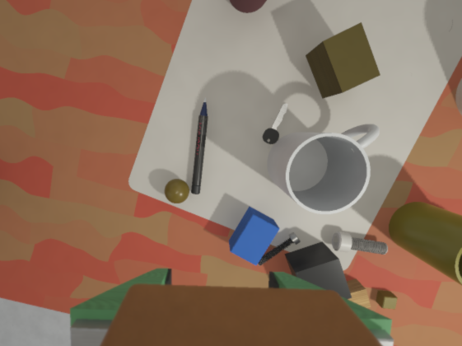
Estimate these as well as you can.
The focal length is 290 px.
i need the depth for the block at (x=343, y=62)
Use metres. Leave out the unit.
0.293

how far left or right do the fingers have to go to be in line with the bolt at (x=279, y=248)
Use metres.
right: 0.090

Need the vertical delta between the gripper's pointing axis and the block at (x=343, y=62) in end-effector coordinates. Use metres.
up: 0.152

Do we move right or left to line up with the key at (x=273, y=131)?
right

I need to center on the marker at (x=199, y=150). Shift left or right?
left

